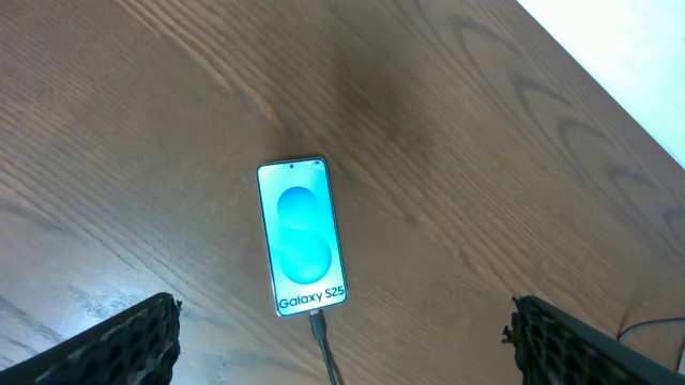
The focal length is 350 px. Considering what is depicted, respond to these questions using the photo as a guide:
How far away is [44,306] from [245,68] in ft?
0.868

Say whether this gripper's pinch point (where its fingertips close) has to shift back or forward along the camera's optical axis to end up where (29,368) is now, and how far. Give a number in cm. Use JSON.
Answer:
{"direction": "back", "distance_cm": 3.9}

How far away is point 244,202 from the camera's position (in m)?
0.330

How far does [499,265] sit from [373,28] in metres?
0.316

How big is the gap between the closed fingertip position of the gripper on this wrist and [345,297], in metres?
0.258

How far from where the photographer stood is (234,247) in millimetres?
324

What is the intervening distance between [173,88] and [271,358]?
0.268m

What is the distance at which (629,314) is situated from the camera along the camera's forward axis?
48.2 centimetres

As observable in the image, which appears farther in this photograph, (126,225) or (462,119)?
(462,119)

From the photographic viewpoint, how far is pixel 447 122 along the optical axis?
41.4 cm

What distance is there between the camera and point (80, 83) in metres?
0.296

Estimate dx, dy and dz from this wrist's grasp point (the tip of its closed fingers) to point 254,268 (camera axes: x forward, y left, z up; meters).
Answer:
(0.232, 0.085, -0.038)

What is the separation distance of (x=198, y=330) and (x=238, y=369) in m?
0.051

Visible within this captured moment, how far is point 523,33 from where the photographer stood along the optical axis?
1.533ft

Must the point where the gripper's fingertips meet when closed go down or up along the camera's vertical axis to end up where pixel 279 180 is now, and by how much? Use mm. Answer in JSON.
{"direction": "up", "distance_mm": 46}

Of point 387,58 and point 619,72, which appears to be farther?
point 619,72

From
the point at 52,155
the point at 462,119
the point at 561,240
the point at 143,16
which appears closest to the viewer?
the point at 52,155

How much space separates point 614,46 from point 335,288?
47.7 cm

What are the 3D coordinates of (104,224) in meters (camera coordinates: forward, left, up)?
(0.291, 0.204, -0.026)

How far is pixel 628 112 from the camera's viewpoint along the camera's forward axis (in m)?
0.523

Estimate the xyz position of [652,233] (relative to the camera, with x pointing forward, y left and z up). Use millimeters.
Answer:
(513, -458, -61)

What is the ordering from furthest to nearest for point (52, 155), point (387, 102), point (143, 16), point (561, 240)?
point (561, 240) → point (387, 102) → point (143, 16) → point (52, 155)

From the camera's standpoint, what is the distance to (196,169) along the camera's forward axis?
319 mm

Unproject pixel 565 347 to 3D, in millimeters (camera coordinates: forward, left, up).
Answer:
(80, -51, -36)

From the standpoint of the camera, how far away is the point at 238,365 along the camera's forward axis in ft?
1.034

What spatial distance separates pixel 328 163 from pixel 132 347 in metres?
0.295
